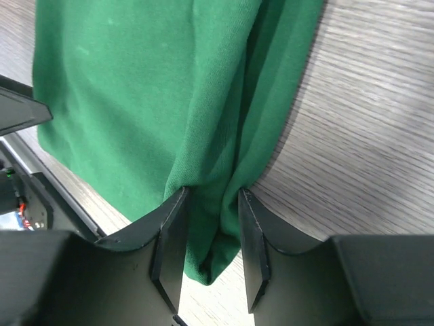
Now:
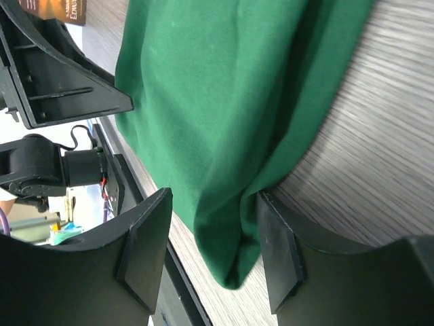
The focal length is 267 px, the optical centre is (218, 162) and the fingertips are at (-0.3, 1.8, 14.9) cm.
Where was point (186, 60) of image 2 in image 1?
[131, 60]
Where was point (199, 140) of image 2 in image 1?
[153, 142]
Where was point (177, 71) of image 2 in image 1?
[119, 72]
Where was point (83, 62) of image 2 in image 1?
out of view
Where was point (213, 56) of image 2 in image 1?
[165, 55]
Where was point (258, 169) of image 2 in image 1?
[232, 165]
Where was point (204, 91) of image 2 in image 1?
[156, 91]
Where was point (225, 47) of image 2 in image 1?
[180, 45]
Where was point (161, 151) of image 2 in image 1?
[108, 159]
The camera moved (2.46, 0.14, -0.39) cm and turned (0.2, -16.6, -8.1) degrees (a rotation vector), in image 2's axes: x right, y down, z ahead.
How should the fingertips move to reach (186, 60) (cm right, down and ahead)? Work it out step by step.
Same point in image 1: (131, 60)
Lens distortion: small
Without the rotation = (131, 60) rotated by (-0.2, 16.6, 8.1) degrees = (225, 60)
Shift in x = 225 - 186 = 39 px
Pixels from centre = 225 - 218 = 7 px
Depth = (focal length * move right - pixels from centre * move ahead) / shift = (267 * 2.46 - 7 * (-0.39)) / 39 = (656.82 - (-2.73)) / 39 = 659.55 / 39 = 16.9 cm
Right of the camera = (x - centre x) * depth / focal length = (186 - 218) * 16.9 / 267 = -2.0 cm
Down from the camera = (y - centre y) * depth / focal length = (60 - 162) * 16.9 / 267 = -6.5 cm
From the fingertips = (right, down, depth) - fingertips = (-2.0, -6.5, 16.9) - (-0.3, 1.8, 14.9) = (-1.7, -8.3, 2.0) cm
Is that point where the fingertips would close? no
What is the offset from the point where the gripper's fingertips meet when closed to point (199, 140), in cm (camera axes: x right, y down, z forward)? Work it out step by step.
Same point in image 1: (153, 142)
Lens distortion: small
Without the rotation = (153, 142) rotated by (-0.2, 16.6, 8.1) degrees = (235, 140)
Shift in x = 235 - 199 = 36 px
Pixels from centre = 235 - 218 = 17 px
Depth = (focal length * move right - pixels from centre * move ahead) / shift = (267 * 2.46 - 17 * (-0.39)) / 36 = (656.82 - (-6.63)) / 36 = 663.45 / 36 = 18.4 cm
Right of the camera = (x - centre x) * depth / focal length = (199 - 218) * 18.4 / 267 = -1.3 cm
Down from the camera = (y - centre y) * depth / focal length = (140 - 162) * 18.4 / 267 = -1.5 cm
From the fingertips = (right, down, depth) - fingertips = (-1.3, -1.5, 18.4) - (-0.3, 1.8, 14.9) = (-1.0, -3.3, 3.5) cm
Is that point where the fingertips would close? no
